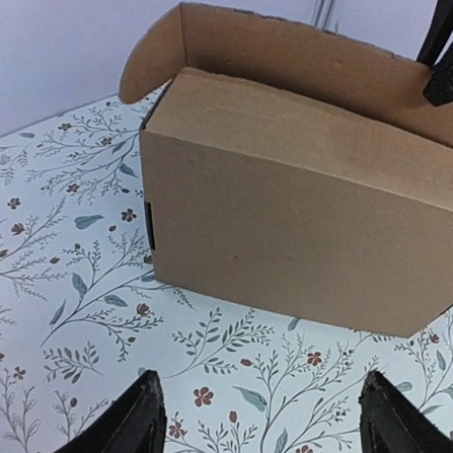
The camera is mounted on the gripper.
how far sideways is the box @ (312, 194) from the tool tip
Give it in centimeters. 2.7 centimeters to the right or so.
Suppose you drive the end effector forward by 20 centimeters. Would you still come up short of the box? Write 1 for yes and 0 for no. 0
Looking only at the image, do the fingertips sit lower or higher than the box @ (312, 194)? The fingertips are lower in the image.
